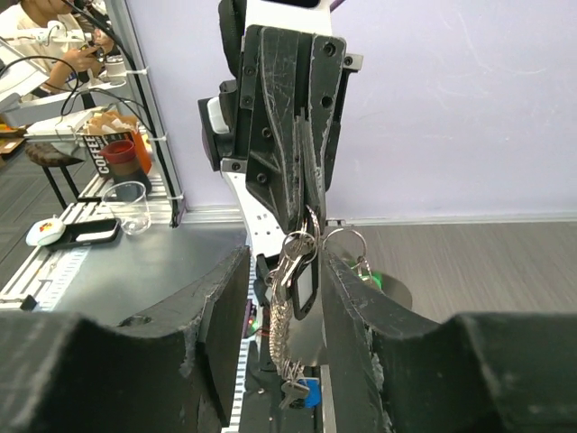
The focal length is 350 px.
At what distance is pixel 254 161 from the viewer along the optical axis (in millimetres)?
228

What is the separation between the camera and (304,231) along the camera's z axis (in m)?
0.175

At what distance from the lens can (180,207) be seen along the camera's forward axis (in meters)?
0.812

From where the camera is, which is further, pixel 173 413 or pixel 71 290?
pixel 71 290

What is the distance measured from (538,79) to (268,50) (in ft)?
2.163

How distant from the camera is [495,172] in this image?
769 millimetres

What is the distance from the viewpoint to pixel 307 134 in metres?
0.194

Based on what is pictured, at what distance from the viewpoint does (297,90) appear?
0.207 metres

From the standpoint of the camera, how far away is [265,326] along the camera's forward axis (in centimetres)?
58.1

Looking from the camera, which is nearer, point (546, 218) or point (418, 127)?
point (418, 127)

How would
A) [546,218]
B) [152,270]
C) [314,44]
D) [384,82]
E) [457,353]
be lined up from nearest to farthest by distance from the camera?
1. [457,353]
2. [314,44]
3. [384,82]
4. [152,270]
5. [546,218]

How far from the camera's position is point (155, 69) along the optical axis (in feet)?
2.086

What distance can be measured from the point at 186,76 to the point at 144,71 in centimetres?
7.1

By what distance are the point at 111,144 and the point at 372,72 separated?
63.7 cm

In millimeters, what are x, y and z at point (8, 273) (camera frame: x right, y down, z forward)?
(-1433, 294, 1779)

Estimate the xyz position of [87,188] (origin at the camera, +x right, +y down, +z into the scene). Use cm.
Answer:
(-54.4, -7.5, 94.0)

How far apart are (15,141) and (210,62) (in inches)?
120.55

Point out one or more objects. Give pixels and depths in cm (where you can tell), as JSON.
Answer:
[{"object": "keys", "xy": [297, 248], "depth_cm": 17.4}, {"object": "blue-headed key", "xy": [312, 394]}, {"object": "black fob", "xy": [306, 284]}]
